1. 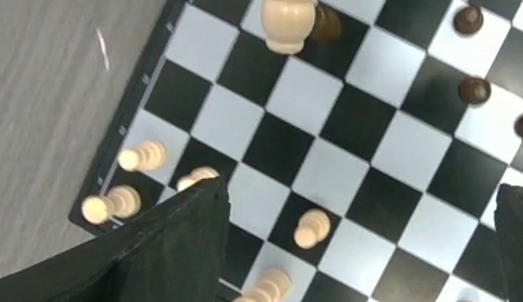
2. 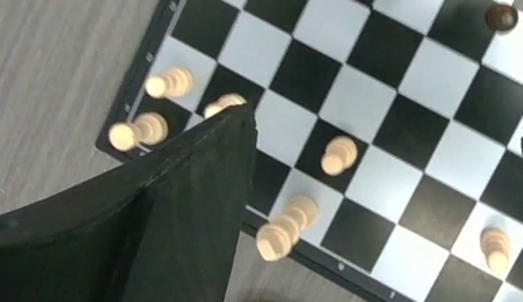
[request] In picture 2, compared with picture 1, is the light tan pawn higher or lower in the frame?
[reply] Higher
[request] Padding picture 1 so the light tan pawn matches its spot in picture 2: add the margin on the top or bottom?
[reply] Bottom
